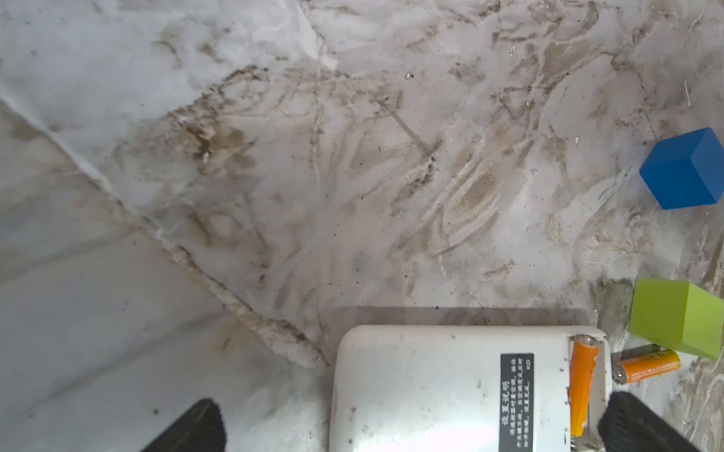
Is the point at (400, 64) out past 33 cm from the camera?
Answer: No.
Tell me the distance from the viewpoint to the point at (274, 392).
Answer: 15.4 cm.
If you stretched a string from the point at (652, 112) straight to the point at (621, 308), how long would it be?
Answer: 11.8 cm.
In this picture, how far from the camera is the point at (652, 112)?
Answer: 22.2 cm.
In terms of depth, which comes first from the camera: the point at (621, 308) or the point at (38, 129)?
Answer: The point at (38, 129).
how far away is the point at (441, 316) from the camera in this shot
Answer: 17.4 cm.
